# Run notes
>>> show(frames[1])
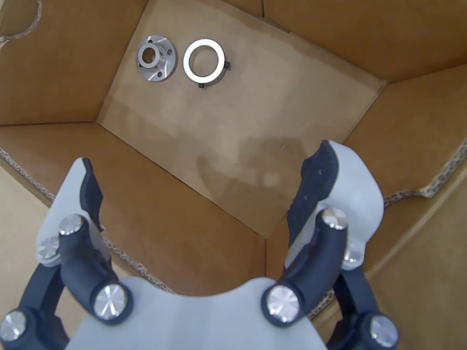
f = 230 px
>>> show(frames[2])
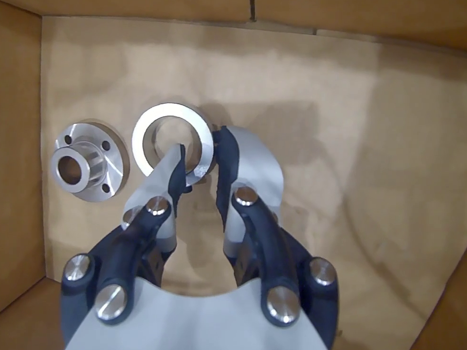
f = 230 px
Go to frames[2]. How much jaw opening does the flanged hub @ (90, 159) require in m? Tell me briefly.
Just about 0.056 m.

